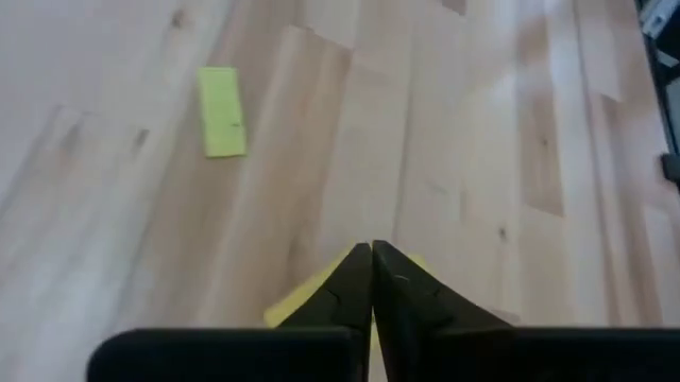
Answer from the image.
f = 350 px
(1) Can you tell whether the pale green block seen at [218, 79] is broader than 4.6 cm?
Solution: nope
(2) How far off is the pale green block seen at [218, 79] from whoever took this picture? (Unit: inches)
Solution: approximately 7.3 in
